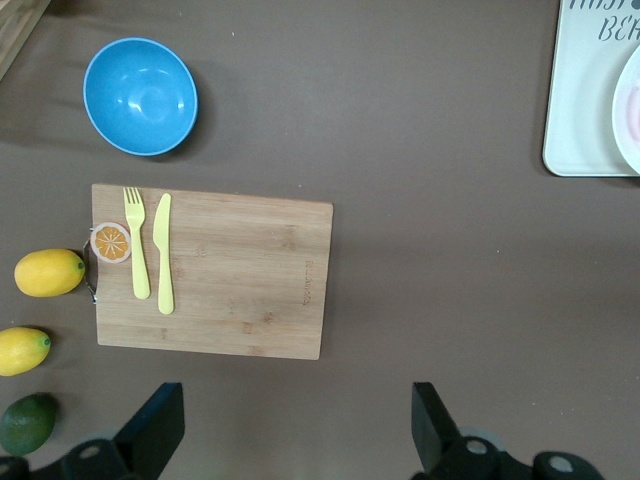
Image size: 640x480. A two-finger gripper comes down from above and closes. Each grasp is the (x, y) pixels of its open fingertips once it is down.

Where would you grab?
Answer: [[39, 242], [71, 298]]

